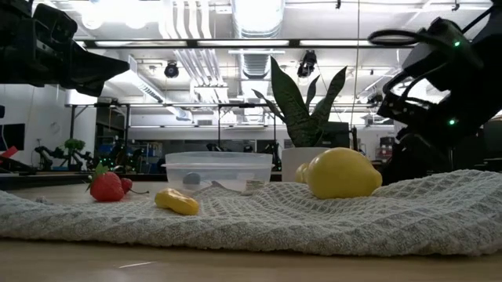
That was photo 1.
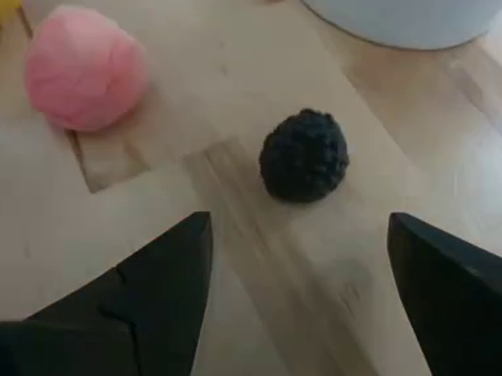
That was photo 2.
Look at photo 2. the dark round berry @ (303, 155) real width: 0.024 m.
